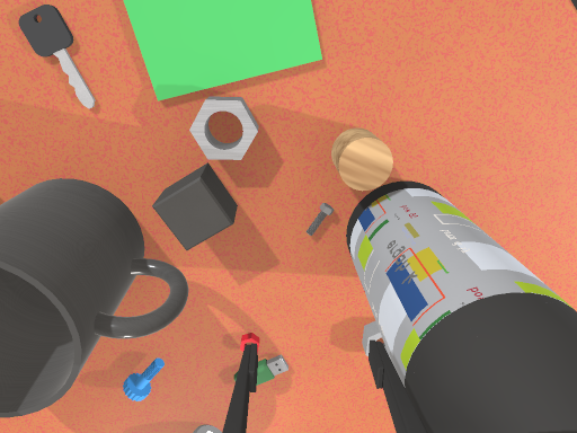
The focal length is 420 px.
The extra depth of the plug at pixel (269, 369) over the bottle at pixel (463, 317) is 16.5 centimetres.
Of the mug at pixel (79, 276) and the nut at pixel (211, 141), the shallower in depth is the mug.
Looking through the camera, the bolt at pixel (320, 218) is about 26.2 centimetres away.
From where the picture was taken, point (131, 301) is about 28.5 centimetres away.
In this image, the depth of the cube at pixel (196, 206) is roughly 22.8 centimetres.
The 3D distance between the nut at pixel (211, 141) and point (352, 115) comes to 8.2 centimetres.
